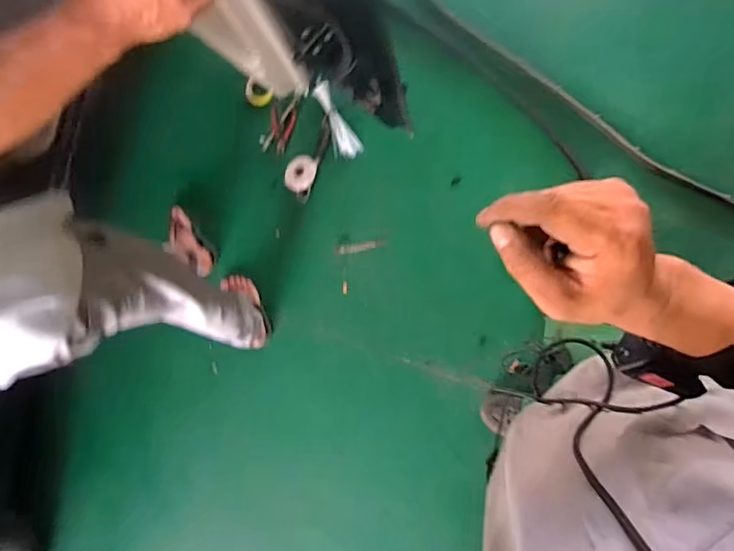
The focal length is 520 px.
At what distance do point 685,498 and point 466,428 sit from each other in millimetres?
1282

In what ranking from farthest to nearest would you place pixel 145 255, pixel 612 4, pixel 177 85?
pixel 177 85 > pixel 612 4 > pixel 145 255

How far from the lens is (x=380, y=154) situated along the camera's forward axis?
1.55 metres

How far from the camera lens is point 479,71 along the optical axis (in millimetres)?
1497

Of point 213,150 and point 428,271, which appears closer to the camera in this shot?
point 428,271

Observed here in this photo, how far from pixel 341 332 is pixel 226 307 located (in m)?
0.40

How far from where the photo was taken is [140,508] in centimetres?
170.5

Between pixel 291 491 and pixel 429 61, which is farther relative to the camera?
pixel 291 491

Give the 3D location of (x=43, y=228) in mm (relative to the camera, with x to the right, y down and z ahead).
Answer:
(-545, -79, 870)

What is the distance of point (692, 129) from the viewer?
1405 millimetres

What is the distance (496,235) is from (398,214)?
120.7 cm

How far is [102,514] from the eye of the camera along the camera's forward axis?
169.5 cm

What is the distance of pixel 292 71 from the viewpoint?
897 millimetres

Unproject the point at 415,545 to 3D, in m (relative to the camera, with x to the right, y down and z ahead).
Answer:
(0.142, 0.792, 1.518)

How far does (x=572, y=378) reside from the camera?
0.60 metres

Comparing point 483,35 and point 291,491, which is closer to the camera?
point 483,35

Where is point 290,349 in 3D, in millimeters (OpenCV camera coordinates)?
(-240, 231, 1618)

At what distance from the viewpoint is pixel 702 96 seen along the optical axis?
1.38 metres

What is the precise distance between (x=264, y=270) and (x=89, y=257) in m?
0.72

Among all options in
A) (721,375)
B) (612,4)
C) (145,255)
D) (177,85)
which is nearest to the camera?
(721,375)

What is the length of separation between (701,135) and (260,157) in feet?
4.16

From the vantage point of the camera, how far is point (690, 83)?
1.39m

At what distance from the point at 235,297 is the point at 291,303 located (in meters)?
0.28
